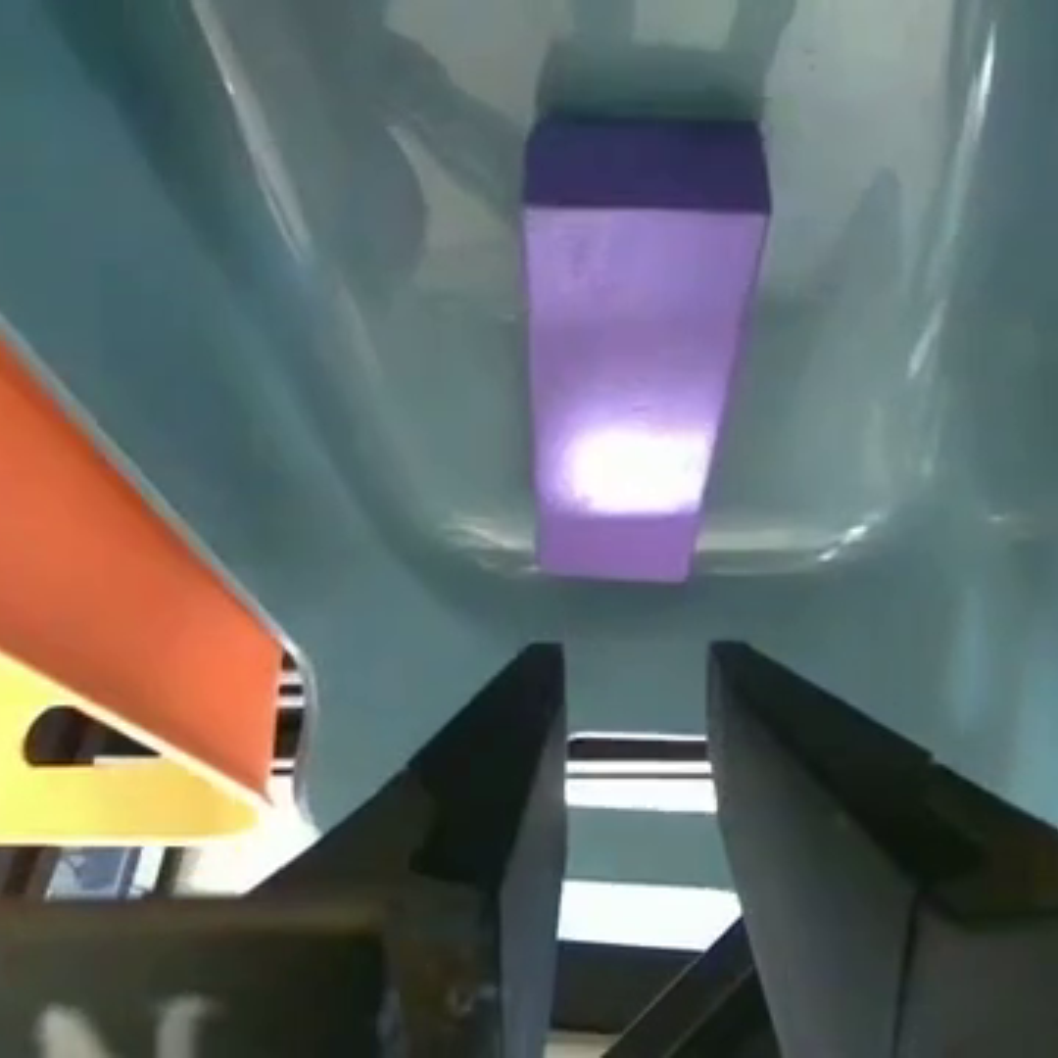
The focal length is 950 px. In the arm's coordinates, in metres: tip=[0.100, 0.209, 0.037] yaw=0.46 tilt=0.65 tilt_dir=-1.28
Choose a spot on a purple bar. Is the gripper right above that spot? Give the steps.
Purple bar: pixel (639, 342)
Going straight down, the gripper lands at: (670, 470)
Error right in the image ~ -0.006 m
Error up in the image ~ 0.023 m
Image right, in the arm's axes = (cos(yaw), sin(yaw)) = (cos(0.46), sin(0.46)) = (0.896, 0.444)
Image up, in the arm's axes = (-sin(yaw), cos(yaw)) = (-0.444, 0.896)
Move = error right * image right + error up * image up = -0.006 * (0.896, 0.444) + 0.023 * (-0.444, 0.896) = (-0.016, 0.018) m
Target = tip + move = (0.100, 0.209) + (-0.016, 0.018) = (0.084, 0.227) m
Length of the move = sqrt((-0.016)**2 + 0.018**2) = 0.024 m
Lined up (within 0.02 m)? 0.024 >= 0.02, so no
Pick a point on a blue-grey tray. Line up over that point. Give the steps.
Blue-grey tray: pixel (362, 327)
Going straight down, the gripper lands at: (670, 470)
Error right in the image ~ -0.043 m
Error up in the image ~ 0.008 m
Image right, in the arm's axes = (cos(yaw), sin(yaw)) = (cos(0.46), sin(0.46)) = (0.896, 0.444)
Image up, in the arm's axes = (-sin(yaw), cos(yaw)) = (-0.444, 0.896)
Move = error right * image right + error up * image up = -0.043 * (0.896, 0.444) + 0.008 * (-0.444, 0.896) = (-0.042, -0.012) m
Target = tip + move = (0.100, 0.209) + (-0.042, -0.012) = (0.058, 0.197) m
Length of the move = sqrt((-0.042)**2 + (-0.012)**2) = 0.044 m
Lined up already (within 0.02 m)? 0.044 >= 0.02, so no
